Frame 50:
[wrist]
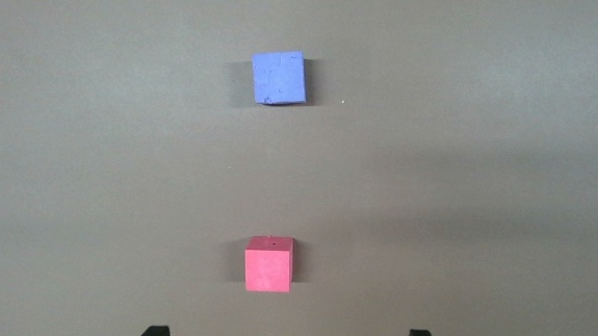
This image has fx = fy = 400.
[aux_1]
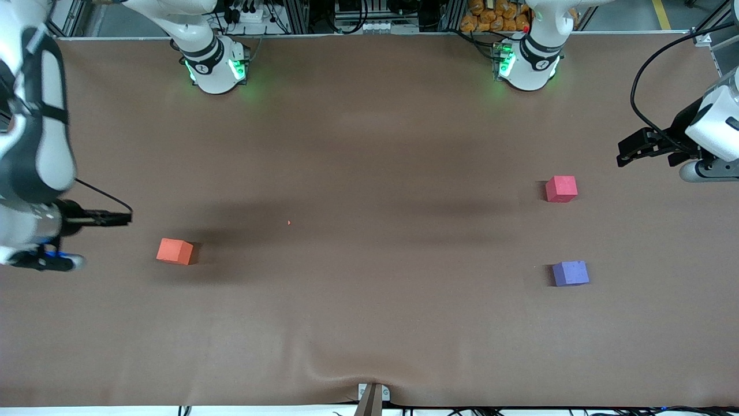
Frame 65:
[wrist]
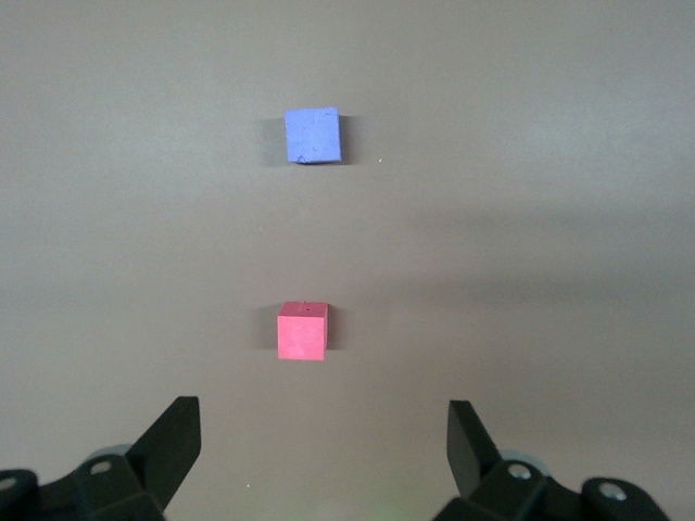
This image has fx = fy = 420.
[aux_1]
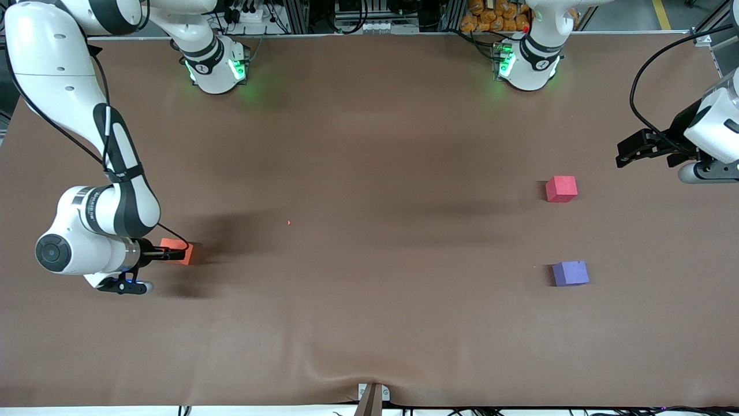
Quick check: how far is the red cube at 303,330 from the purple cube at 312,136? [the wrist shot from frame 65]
around 0.239 meters

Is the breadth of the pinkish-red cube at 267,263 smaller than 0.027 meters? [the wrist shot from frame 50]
no

